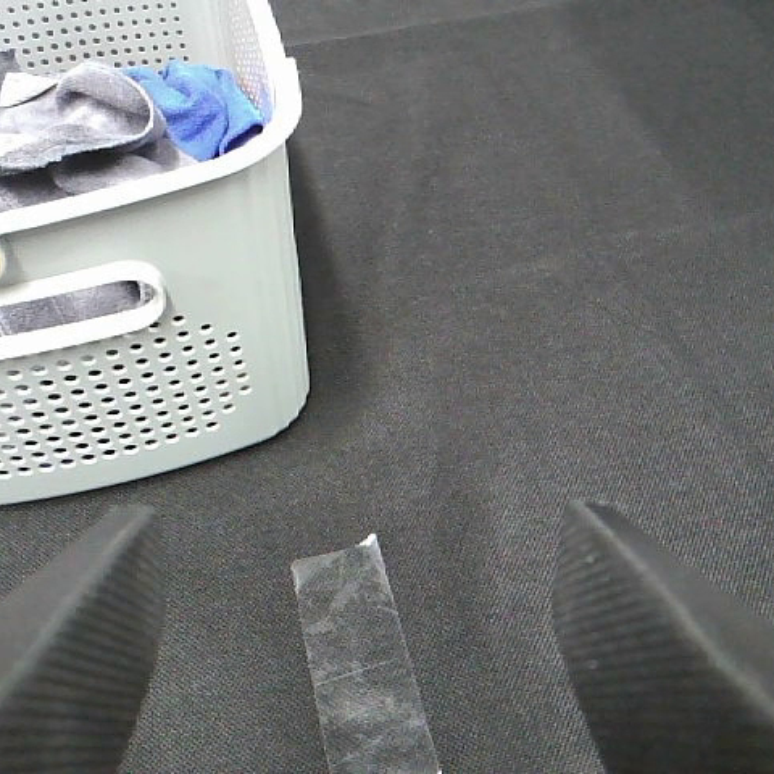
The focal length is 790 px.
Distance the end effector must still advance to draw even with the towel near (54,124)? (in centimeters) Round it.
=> approx. 38 cm
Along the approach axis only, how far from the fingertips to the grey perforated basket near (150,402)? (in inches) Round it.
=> approx. 9 in
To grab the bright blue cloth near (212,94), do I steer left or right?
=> left
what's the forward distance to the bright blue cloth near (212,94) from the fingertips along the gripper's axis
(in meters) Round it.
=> approx. 0.43 m
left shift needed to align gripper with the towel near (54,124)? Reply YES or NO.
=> YES
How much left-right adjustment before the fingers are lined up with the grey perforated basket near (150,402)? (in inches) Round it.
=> left: 4 in
